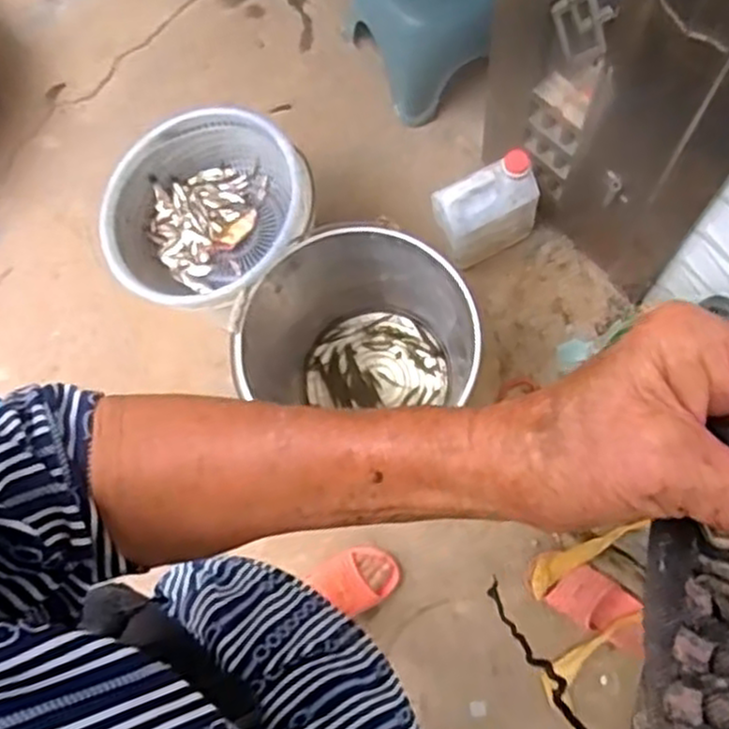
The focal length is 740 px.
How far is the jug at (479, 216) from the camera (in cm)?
123.0
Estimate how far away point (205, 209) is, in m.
1.050
